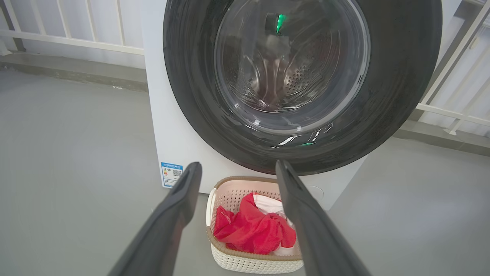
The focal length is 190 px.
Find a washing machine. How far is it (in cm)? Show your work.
Location: (288, 79)
Opposite edges: (150, 105), (415, 105)
Span in the image = 415 − 150 = 265 px
Real span ≈ 58.3 cm
Depth = focal length × real span / span in the image = 190 × 58.3 / 265 = 41.8 cm
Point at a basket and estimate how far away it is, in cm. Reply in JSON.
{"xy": [234, 187], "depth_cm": 56.4}
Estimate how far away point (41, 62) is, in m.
1.074
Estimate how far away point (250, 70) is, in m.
0.442
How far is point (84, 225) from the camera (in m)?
0.474
